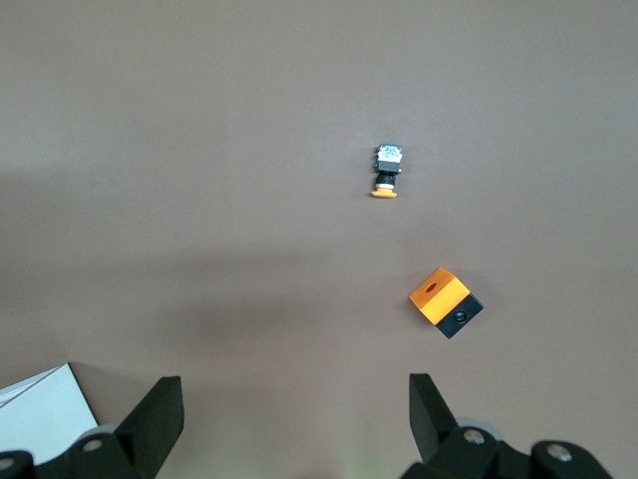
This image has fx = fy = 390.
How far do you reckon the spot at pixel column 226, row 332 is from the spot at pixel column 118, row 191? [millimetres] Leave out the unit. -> 290
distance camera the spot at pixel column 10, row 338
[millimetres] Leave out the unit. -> 651
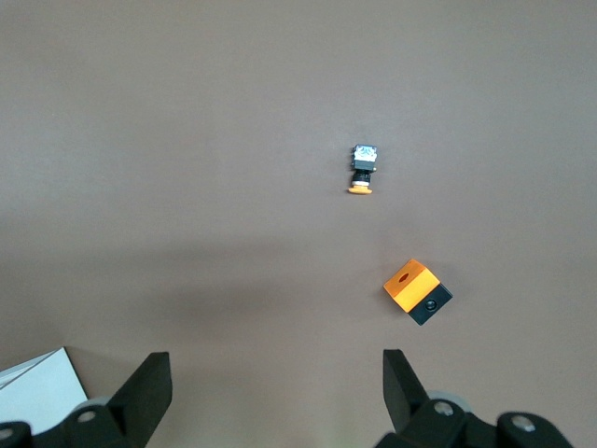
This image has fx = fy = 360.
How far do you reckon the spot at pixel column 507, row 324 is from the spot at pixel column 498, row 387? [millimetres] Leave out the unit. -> 124
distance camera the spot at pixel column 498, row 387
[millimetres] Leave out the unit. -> 664
